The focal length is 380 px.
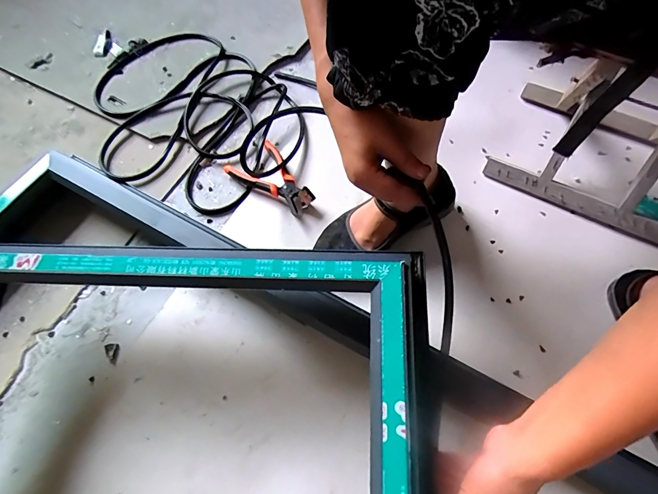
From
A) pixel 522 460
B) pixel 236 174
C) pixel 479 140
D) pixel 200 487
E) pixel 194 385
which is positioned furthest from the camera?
pixel 479 140

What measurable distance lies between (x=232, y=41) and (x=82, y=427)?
77.9cm

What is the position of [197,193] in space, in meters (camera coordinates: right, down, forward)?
(-0.233, -0.094, 0.667)

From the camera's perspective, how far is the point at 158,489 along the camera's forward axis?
46.4 centimetres

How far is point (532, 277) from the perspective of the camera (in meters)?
0.586

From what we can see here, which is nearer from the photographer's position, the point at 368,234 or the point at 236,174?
the point at 368,234

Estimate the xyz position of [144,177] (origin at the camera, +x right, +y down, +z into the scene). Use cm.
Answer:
(-33.5, -12.5, 68.1)

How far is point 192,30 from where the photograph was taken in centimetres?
84.7

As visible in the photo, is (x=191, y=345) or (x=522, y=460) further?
(x=191, y=345)

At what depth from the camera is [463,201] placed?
63.6cm

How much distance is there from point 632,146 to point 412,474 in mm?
699

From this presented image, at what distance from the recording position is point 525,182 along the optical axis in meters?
0.632

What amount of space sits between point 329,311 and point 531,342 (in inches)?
11.56

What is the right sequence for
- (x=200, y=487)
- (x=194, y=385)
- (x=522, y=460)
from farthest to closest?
1. (x=194, y=385)
2. (x=200, y=487)
3. (x=522, y=460)

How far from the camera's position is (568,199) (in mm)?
621

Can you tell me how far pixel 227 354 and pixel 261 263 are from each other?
19.9 cm

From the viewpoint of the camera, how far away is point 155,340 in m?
0.556

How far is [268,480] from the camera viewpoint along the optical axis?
1.533 feet

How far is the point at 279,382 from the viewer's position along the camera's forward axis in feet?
1.718

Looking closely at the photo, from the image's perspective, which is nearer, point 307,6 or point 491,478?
point 491,478

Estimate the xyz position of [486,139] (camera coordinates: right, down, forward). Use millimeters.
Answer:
(311, -213, 744)

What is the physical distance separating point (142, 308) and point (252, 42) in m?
0.617

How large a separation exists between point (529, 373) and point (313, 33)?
0.508 metres
